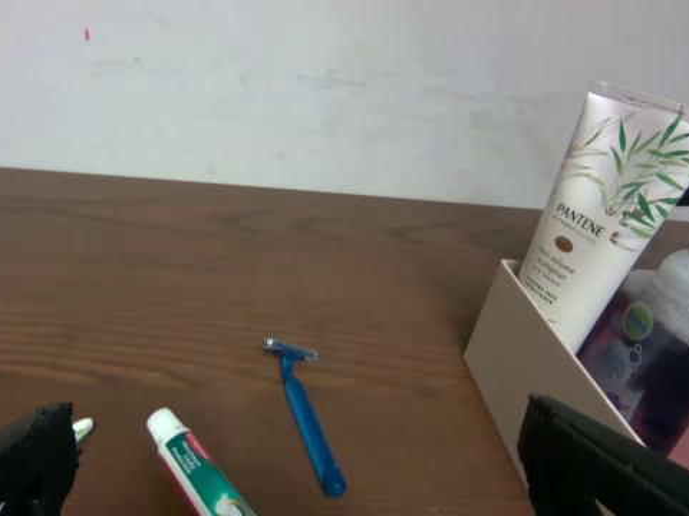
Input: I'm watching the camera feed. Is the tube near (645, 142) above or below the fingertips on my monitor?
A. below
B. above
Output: B
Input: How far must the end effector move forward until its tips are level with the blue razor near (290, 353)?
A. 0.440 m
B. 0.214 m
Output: B
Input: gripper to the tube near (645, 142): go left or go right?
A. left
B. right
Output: B
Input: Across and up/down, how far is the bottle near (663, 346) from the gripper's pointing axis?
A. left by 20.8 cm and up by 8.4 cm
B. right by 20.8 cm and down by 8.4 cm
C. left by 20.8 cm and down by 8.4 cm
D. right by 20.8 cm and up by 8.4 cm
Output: B
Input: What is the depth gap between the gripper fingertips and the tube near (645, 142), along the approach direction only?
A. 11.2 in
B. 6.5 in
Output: B
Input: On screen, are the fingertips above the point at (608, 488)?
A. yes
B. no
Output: A
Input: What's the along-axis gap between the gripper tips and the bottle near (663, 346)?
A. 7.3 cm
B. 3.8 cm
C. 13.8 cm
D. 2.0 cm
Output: C
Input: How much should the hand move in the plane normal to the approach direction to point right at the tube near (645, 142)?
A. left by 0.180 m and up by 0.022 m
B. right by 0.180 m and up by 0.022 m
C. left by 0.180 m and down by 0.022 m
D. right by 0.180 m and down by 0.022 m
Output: B
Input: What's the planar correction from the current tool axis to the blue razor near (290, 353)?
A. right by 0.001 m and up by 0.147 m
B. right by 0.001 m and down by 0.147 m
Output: B
